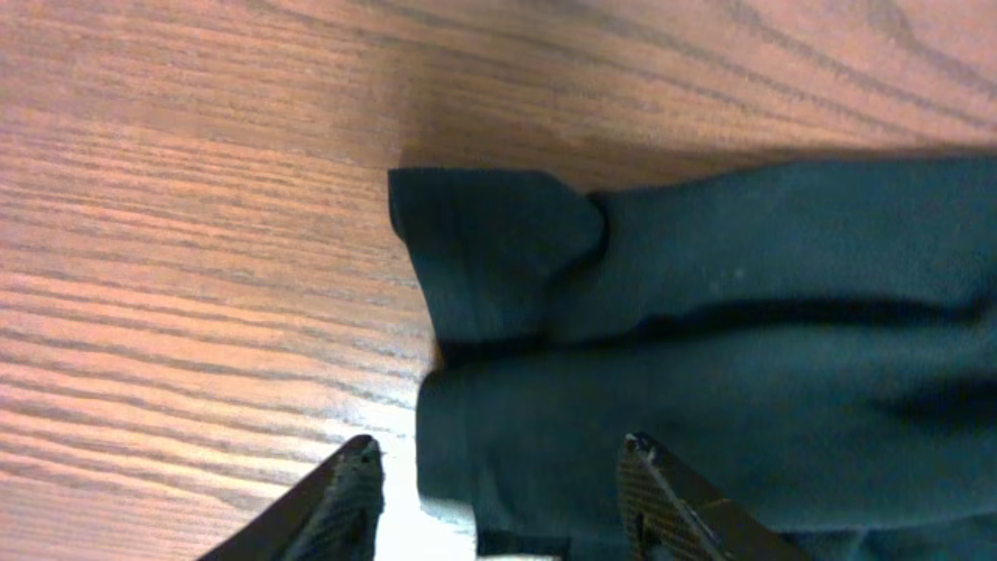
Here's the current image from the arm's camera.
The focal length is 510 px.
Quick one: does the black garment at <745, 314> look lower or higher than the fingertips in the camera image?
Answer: higher
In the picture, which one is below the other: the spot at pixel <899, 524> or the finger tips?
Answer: the spot at pixel <899, 524>
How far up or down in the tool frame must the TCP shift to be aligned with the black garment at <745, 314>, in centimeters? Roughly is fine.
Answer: down 3
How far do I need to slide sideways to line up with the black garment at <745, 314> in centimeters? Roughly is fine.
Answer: right 10
